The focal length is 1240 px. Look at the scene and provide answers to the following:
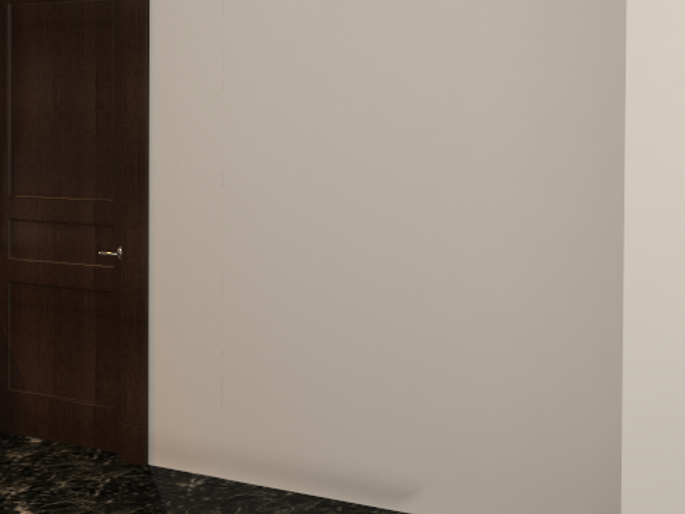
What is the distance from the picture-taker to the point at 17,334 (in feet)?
19.6

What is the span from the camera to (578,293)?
179 inches

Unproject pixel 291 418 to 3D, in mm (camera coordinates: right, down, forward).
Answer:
(-214, 659, 5181)

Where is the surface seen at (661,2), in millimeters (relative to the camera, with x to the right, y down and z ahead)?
(843, -675, 3292)

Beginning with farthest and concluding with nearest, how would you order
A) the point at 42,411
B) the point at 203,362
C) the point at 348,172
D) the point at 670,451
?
the point at 42,411, the point at 203,362, the point at 348,172, the point at 670,451

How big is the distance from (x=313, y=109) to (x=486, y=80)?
75cm

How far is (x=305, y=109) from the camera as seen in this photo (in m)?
5.01

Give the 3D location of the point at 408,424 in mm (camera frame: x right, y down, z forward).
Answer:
(251, 645, 4932)

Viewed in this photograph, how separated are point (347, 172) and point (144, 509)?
60.7 inches

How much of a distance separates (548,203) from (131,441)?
2196 mm

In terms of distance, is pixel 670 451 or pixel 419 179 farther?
pixel 419 179

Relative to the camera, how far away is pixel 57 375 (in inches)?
232

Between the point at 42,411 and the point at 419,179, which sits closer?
the point at 419,179

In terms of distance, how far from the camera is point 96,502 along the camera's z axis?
16.5 feet

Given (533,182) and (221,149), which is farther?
(221,149)

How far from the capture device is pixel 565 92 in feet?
14.8

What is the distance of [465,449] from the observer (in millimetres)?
4826

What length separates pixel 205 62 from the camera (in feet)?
17.1

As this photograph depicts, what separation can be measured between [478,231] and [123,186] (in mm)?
1677

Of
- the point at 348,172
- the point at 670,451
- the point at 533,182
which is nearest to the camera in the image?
the point at 670,451

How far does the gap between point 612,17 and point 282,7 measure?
1358 millimetres

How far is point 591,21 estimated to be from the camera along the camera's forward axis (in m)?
4.43

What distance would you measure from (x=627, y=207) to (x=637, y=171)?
0.34 ft
